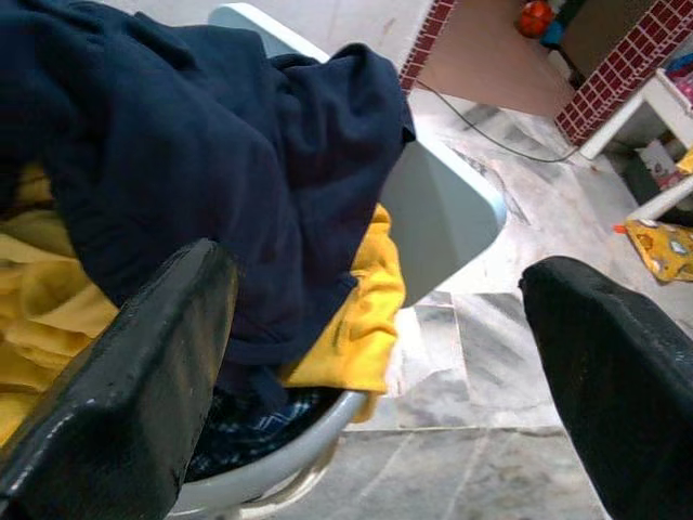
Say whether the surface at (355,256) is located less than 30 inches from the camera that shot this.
yes
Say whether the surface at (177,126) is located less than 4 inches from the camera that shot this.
no
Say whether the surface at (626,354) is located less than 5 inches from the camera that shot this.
yes
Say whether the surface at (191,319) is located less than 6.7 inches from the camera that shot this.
yes
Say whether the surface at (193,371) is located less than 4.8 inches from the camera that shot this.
yes
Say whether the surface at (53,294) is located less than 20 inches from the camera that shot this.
yes
